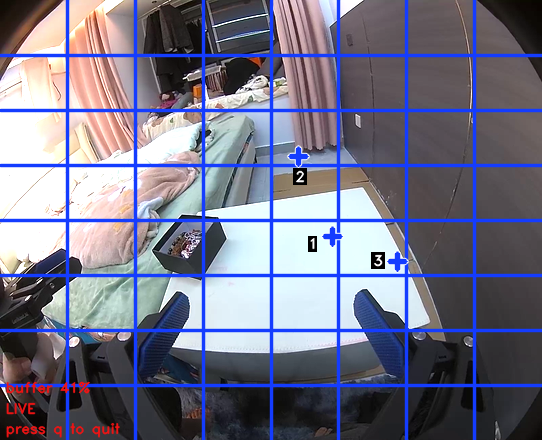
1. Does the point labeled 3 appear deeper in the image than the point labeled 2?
nope
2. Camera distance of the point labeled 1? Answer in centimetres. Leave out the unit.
39.3
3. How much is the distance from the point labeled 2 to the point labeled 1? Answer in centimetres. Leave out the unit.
156.9
